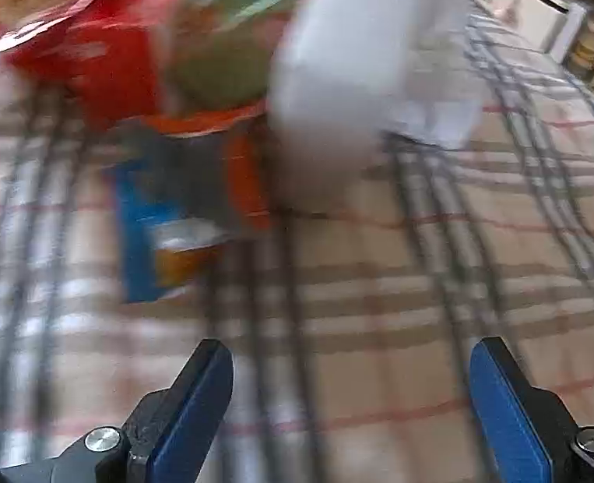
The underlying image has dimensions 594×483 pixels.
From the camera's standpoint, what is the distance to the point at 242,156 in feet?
0.418

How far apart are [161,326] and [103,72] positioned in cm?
8.9

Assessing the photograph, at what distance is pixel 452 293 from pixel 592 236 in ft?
0.326

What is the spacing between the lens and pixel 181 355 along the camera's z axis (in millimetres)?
135

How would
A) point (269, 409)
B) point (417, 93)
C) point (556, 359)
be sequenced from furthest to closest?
1. point (417, 93)
2. point (556, 359)
3. point (269, 409)

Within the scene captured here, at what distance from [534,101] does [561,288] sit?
5.31 inches

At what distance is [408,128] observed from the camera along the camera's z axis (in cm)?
20.2

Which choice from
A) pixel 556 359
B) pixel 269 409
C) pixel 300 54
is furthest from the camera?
pixel 556 359

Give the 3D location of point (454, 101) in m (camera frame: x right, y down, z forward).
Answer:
(0.065, -0.058, 0.187)

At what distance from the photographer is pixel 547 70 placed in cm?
27.8

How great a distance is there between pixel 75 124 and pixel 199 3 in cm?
7.1

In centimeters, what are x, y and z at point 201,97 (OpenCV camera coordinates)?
(-3.9, -5.7, 18.3)

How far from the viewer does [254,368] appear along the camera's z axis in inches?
5.40

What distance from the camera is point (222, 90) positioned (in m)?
0.180

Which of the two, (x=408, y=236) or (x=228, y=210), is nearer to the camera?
(x=228, y=210)

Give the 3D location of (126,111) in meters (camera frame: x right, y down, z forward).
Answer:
(-0.063, -0.047, 0.163)

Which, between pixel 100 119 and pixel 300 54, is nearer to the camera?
pixel 300 54

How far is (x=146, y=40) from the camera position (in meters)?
0.145

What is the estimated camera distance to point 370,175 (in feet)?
0.636

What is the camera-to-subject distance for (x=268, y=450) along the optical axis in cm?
12.3

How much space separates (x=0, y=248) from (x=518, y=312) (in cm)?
18.7

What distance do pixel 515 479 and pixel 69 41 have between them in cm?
18.4
